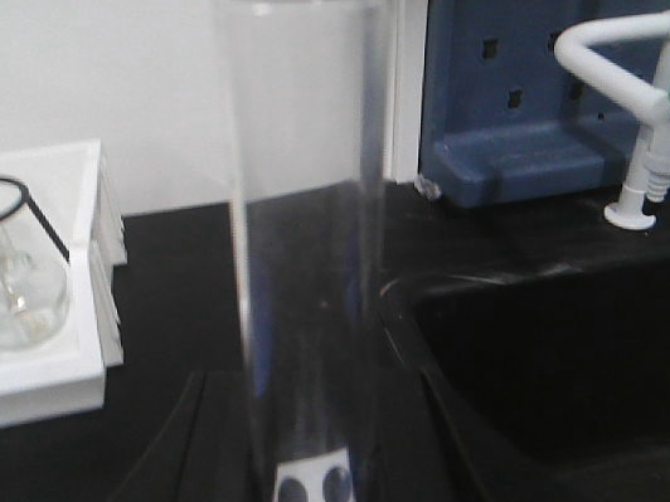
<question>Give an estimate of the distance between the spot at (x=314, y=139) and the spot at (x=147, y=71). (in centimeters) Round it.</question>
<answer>55</answer>
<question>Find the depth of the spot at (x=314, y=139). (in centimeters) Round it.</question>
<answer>8</answer>
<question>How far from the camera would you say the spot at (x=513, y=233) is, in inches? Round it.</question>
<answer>24</answer>
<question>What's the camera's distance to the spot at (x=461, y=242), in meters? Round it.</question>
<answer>0.59</answer>
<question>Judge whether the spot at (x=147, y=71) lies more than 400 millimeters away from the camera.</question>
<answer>Yes</answer>
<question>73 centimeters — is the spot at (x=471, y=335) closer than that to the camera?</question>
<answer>Yes</answer>
